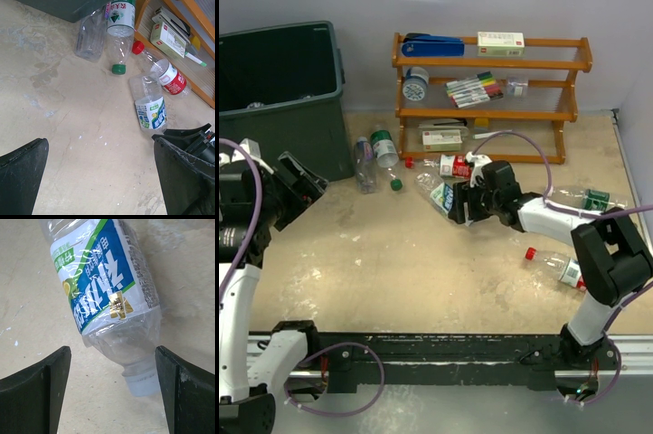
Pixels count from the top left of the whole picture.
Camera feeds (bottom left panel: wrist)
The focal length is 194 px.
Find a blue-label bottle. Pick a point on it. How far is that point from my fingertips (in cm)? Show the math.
Where the fingertips would meet: at (112, 349), depth ≈ 15.0 cm
Blue-label bottle: at (107, 295), depth ≈ 12.8 cm
Ahead = object depth − fingertip depth = 12.8 − 15.0 = -2.2 cm
Right of the fingertips ≈ -0.3 cm
Down from the fingertips ≈ -3.8 cm
Straight-line distance = √(ahead² + right² + down²) = √((-2.2)² + (-0.3)² + (-3.8)²) = 4.4 cm
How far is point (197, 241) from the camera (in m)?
0.163
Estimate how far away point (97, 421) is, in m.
0.213
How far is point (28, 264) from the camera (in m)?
0.226
